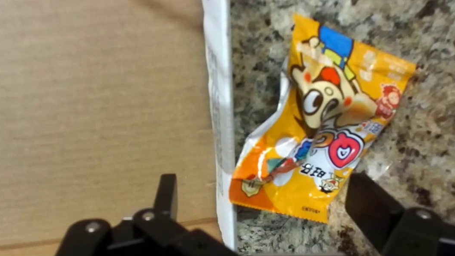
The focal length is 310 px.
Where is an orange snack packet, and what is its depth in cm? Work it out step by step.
Pixel: (314, 128)
Opposite edges: (288, 215), (355, 41)
Apparent span = sqrt((355 - 288)^2 + (215 - 41)^2) = 186 px
Real span ≈ 10.9 cm
Depth = focal length * real span / apparent span = 310 * 10.9 / 186 = 18.2 cm
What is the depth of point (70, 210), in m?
0.220
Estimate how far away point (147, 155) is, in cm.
20.0
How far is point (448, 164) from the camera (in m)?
0.148
